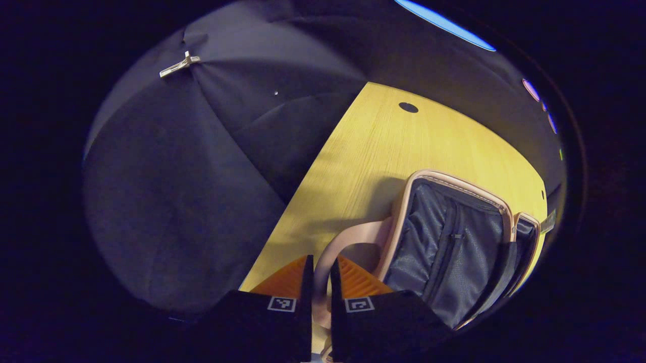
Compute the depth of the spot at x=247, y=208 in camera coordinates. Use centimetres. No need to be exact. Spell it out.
forty-seven centimetres
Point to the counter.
x=384, y=145
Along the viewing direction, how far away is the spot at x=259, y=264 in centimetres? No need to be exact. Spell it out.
nineteen centimetres
